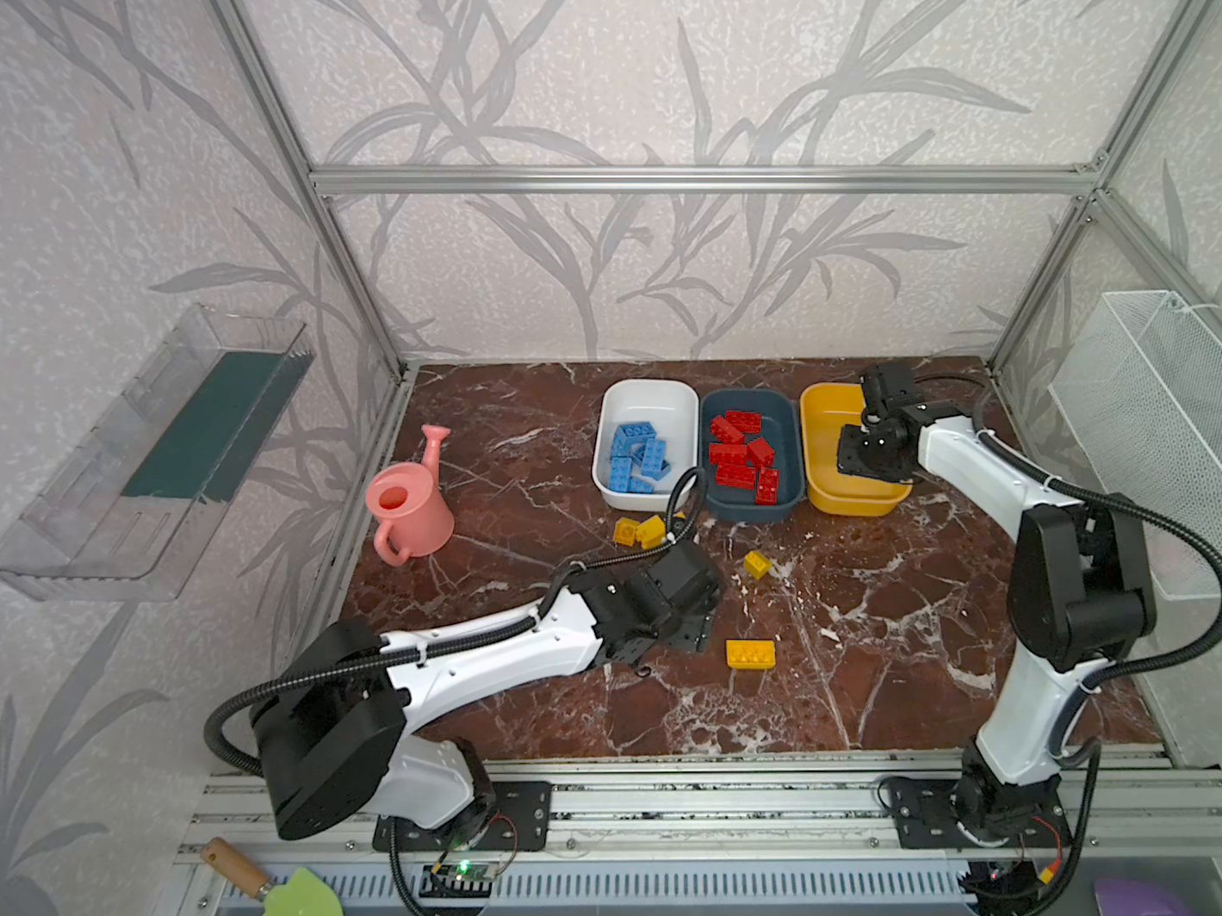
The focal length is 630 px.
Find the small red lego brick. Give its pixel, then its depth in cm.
(760, 452), 106.1 cm
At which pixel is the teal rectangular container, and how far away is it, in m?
(781, 414), 1.091 m
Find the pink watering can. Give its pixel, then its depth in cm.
(417, 521), 89.1 cm
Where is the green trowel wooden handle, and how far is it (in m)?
(241, 870), 0.702 m
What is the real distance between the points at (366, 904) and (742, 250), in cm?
102.3
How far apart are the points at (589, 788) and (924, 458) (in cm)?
56.5
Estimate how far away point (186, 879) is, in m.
0.72
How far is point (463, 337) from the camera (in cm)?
122.5
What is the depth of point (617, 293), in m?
1.15
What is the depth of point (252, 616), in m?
0.86
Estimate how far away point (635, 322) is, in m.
1.21
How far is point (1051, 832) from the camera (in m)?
0.73
